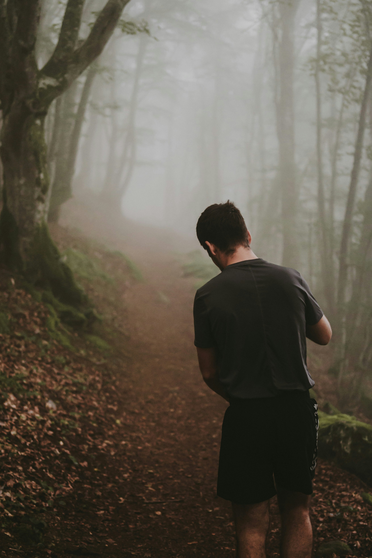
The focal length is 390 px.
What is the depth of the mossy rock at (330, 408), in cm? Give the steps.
Endpoints: (326, 402), (340, 413)
Actual size: about 32.2 cm
Size in the image = sqrt((340 - 326)^2 + (413 - 402)^2) = 18 px
Distance = focal length * actual size / size in the image = 390 * 32.2 / 18 = 697.7 cm
